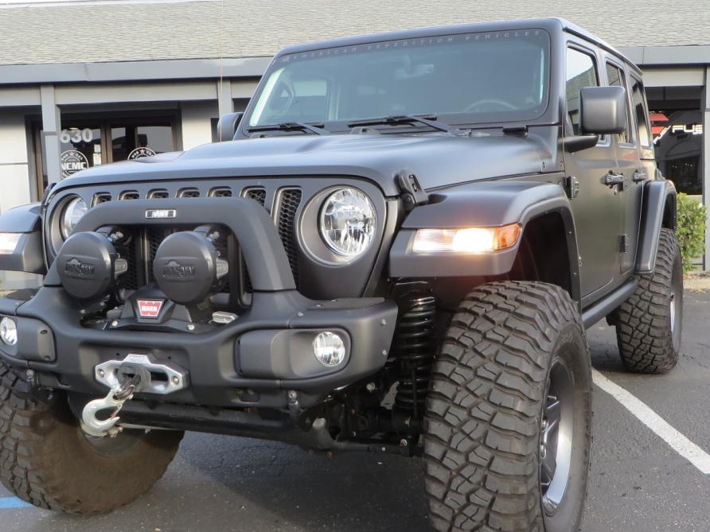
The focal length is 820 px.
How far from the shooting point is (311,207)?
251 cm

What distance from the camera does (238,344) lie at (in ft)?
7.63

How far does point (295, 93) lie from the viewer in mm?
4012

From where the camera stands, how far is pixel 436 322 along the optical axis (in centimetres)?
301

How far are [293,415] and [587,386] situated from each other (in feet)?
3.94

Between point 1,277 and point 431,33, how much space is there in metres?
10.1

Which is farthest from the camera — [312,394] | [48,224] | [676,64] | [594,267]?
[676,64]

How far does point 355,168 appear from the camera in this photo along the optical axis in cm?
248

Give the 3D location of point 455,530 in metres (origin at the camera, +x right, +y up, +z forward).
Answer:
(0.30, -0.80, 2.47)

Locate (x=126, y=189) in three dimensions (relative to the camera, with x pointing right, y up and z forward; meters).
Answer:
(-0.76, 0.26, 2.80)

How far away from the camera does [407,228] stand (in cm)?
241

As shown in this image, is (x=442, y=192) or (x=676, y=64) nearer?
(x=442, y=192)

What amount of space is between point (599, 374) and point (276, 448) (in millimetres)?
2508

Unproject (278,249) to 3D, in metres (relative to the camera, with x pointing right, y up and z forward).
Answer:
(-0.22, 0.05, 2.41)

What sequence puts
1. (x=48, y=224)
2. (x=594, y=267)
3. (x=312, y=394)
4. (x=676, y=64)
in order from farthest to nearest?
(x=676, y=64) → (x=594, y=267) → (x=48, y=224) → (x=312, y=394)

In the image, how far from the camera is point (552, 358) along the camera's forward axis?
8.43ft

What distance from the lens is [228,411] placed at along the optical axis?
102 inches

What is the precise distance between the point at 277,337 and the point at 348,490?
1.60 metres

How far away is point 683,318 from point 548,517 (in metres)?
5.33

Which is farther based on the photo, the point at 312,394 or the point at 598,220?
the point at 598,220

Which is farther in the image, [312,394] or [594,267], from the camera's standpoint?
[594,267]

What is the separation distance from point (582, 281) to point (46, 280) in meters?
2.17

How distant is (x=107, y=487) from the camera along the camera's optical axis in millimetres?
3454
